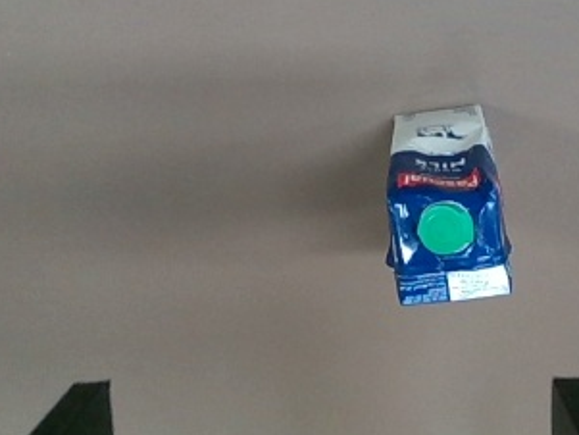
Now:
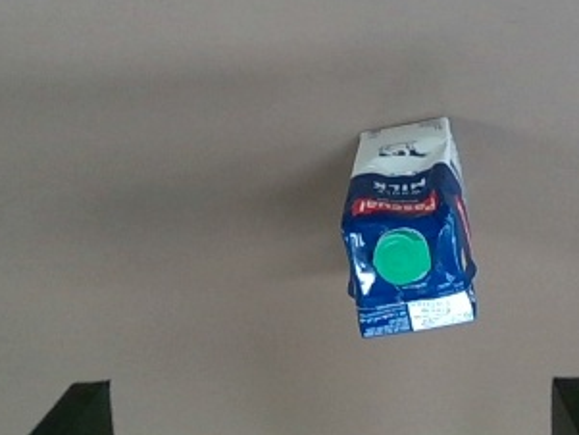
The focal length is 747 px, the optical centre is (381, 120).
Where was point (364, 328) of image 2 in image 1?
[403, 295]
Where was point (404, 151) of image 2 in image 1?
[442, 132]
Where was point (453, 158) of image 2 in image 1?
[488, 142]
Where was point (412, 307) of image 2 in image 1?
[452, 277]
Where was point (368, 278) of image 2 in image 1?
[410, 247]
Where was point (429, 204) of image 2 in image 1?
[472, 181]
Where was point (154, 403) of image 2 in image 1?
[172, 371]
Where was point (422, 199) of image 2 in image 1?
[463, 176]
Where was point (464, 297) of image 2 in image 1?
[502, 271]
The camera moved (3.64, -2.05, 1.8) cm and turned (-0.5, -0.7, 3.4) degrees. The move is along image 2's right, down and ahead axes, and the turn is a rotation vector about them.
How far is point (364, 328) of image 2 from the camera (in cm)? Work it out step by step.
Same point in image 1: (403, 295)
Lens distortion: small
Corrected for the turn = (403, 295) rotated by (0.5, 0.7, -3.4) degrees = (422, 286)
Disparity in x = 422 − 364 = 58 px
Pixels from centre = 422 − 381 = 41 px
Depth = (focal length × move right − pixels from centre × move ahead) ÷ disparity = (747 × 3.64 − 41 × 1.8) ÷ 58 = (2719.08 − 73.8) ÷ 58 = 2645.28 ÷ 58 = 45.6 cm
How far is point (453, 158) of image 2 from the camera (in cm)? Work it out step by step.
Same point in image 1: (488, 142)
Lens distortion: small
Corrected for the turn = (488, 142) rotated by (0.5, 0.7, -3.4) degrees = (498, 129)
Disparity in x = 498 − 453 = 45 px
Pixels from centre = 498 − 381 = 117 px
Depth = (focal length × move right − pixels from centre × move ahead) ÷ disparity = (747 × 3.64 − 117 × 1.8) ÷ 45 = (2719.08 − 210.6) ÷ 45 = 2508.48 ÷ 45 = 55.7 cm
